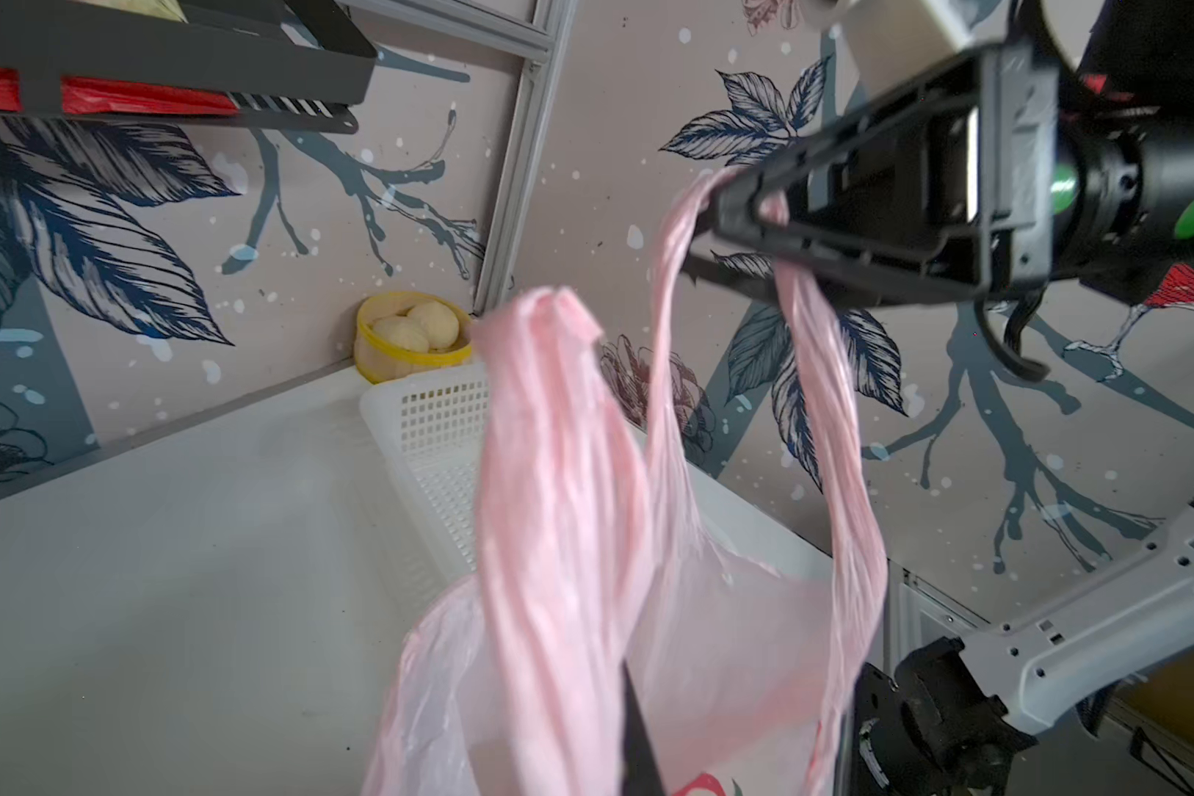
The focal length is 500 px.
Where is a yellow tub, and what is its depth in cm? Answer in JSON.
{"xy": [380, 361], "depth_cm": 64.6}
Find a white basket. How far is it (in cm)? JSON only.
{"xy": [424, 413], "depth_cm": 55.4}
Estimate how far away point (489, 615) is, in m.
0.08
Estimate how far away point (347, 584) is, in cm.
45.0
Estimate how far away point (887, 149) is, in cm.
15.6
